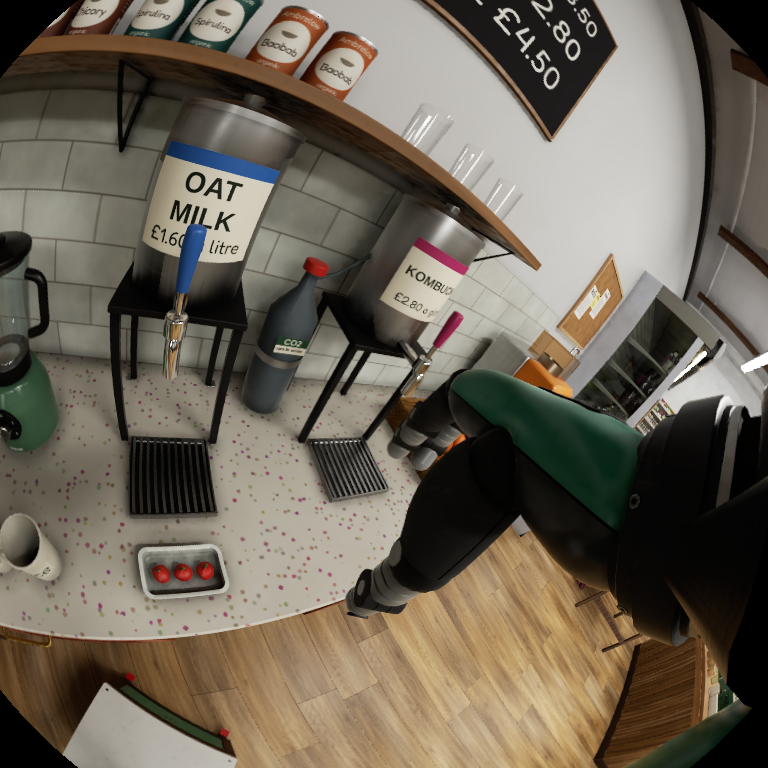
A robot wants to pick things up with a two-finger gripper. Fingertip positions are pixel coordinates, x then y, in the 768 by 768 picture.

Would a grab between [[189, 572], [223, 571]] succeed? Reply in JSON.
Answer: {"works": false, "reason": "blocked"}

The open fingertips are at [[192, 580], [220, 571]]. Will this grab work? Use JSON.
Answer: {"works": false, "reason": "blocked"}

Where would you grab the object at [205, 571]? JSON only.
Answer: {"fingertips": [[199, 559], [210, 585]]}

